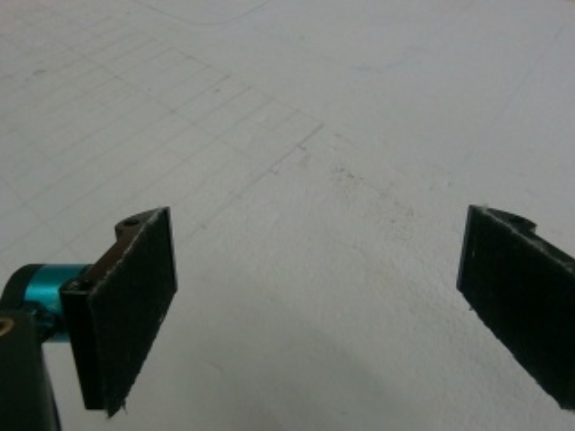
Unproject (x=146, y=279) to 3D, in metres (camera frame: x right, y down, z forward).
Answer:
(-0.031, 0.014, 0.084)

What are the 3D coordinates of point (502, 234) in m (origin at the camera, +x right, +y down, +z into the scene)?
(0.046, 0.004, 0.085)

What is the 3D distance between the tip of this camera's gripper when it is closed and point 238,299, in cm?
5.9

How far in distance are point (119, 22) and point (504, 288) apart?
332 mm

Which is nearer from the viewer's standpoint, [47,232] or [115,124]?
[47,232]

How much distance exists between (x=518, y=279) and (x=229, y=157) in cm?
15.8

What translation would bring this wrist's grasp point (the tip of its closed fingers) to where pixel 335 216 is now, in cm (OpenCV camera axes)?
(1.7, -0.6, 7.3)

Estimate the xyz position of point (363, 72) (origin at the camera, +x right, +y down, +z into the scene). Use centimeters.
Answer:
(5.1, -9.6, 26.2)

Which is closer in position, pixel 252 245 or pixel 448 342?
pixel 448 342

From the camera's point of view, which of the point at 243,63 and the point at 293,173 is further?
the point at 243,63

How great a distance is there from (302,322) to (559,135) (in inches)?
7.31

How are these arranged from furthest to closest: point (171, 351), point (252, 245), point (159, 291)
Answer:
point (252, 245) > point (171, 351) > point (159, 291)

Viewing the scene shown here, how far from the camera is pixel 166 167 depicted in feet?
0.673

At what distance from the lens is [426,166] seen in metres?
0.207

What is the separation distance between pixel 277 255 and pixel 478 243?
9.3 centimetres

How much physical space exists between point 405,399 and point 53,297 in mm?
117

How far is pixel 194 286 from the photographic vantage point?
0.531ft

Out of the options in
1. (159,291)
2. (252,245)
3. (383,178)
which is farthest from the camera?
(383,178)

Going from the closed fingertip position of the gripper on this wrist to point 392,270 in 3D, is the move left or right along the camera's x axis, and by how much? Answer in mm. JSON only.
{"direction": "right", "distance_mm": 39}

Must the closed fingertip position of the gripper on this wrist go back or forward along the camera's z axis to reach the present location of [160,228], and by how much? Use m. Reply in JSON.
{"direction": "back", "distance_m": 0.018}

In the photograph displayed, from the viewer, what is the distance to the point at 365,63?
26.9 cm

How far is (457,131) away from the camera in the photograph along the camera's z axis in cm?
22.5

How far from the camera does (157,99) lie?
242mm

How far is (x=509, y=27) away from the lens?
30.2 cm

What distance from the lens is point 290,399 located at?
13.5cm

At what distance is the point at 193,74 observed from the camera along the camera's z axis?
0.260m

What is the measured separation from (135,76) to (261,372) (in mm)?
212
